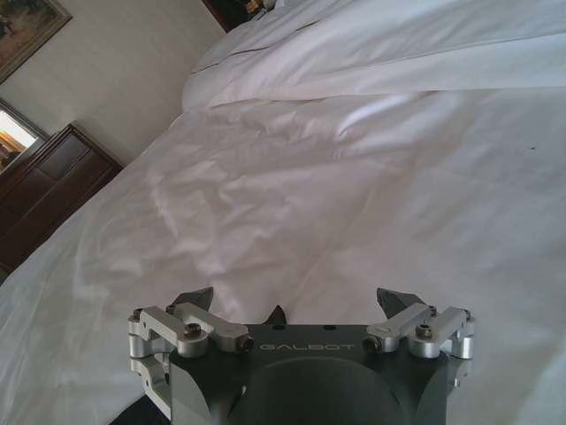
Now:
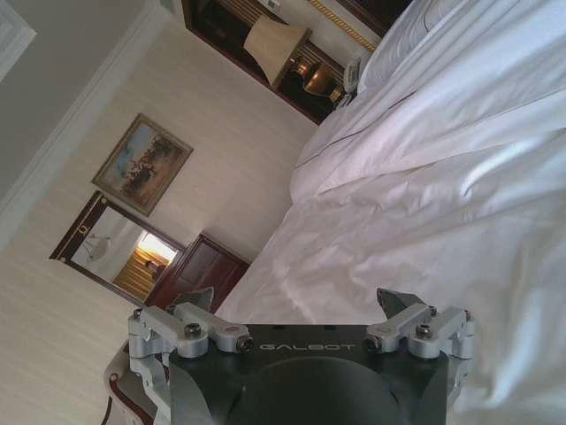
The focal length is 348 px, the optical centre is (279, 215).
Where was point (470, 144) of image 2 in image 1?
[356, 87]
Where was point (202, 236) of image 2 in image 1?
[71, 127]
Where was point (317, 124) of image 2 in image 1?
[225, 31]
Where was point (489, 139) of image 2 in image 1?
[373, 86]
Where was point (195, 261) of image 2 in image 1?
[60, 154]
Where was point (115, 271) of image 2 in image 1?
out of view
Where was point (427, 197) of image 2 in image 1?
[308, 130]
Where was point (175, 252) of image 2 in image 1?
[34, 139]
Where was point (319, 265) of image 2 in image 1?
[193, 177]
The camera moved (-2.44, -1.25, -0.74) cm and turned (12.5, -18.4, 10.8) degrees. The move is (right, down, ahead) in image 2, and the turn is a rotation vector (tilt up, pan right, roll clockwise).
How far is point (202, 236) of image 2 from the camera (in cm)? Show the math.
Match in image 1: (71, 127)
Lens distortion: small
Corrected for the turn = (71, 127) rotated by (-12.5, 18.4, -10.8) degrees = (200, 236)
Parallax in x = 200 - 202 = -2 px, too small to triangulate
Depth by eye ≈ 298.3 cm
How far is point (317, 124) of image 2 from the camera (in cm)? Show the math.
Match in image 1: (225, 31)
Lens distortion: small
Corrected for the turn = (225, 31) rotated by (-12.5, 18.4, -10.8) degrees = (313, 123)
Parallax in x = 313 - 317 = -4 px, too small to triangulate
Depth by eye ≈ 354.1 cm
